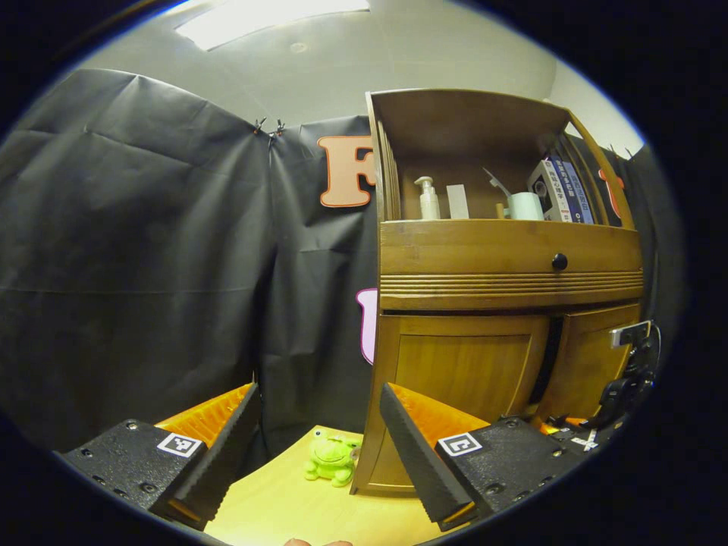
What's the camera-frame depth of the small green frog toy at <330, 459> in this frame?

46.2cm.

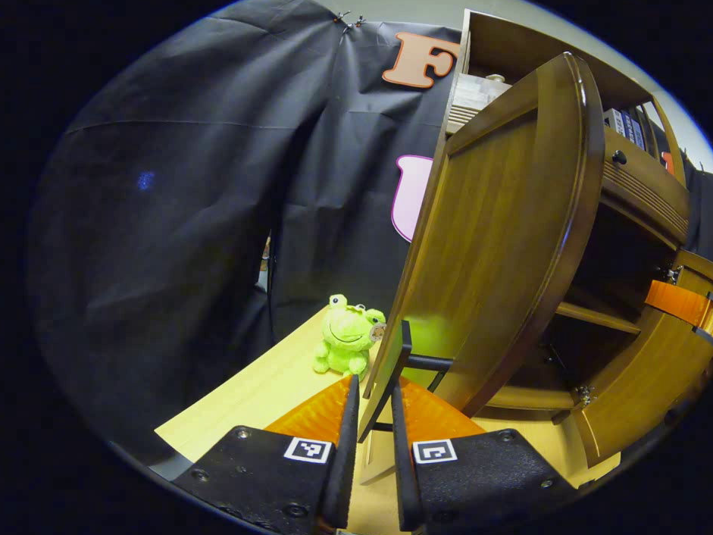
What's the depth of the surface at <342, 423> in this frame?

8.4cm.

